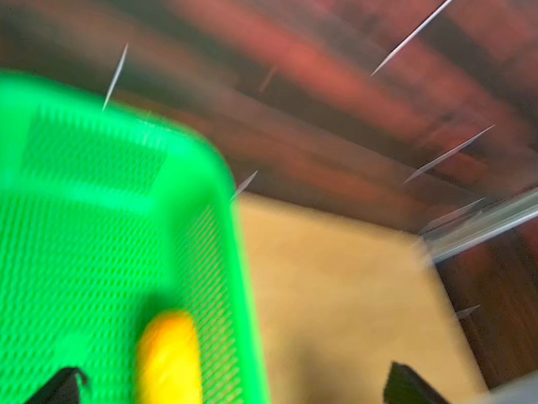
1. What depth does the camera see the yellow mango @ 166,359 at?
28.9 centimeters
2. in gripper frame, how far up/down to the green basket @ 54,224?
down 9.3 centimeters
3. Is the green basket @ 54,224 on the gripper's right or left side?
left
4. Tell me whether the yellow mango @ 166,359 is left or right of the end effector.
left
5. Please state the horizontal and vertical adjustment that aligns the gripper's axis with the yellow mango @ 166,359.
left 5.1 centimeters; down 16.3 centimeters
